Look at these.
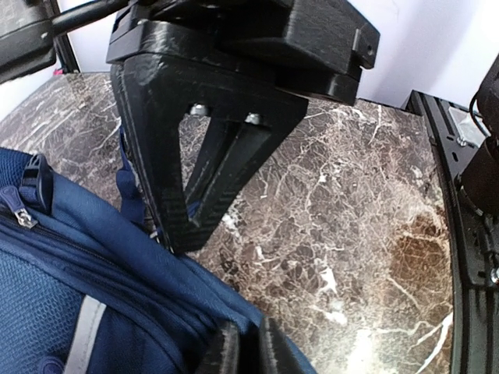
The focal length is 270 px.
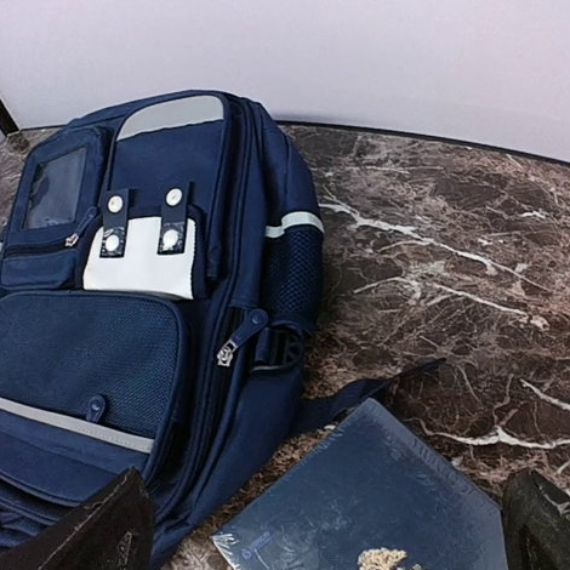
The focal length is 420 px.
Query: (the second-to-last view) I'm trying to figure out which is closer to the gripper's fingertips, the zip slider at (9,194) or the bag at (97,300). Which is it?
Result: the bag
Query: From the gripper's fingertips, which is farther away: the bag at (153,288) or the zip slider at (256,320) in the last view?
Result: the bag
